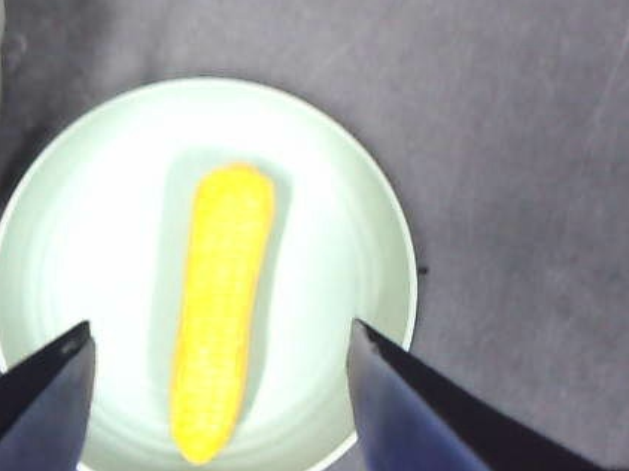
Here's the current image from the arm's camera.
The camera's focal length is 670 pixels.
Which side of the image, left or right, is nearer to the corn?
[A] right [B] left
B
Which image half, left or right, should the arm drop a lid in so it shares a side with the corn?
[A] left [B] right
A
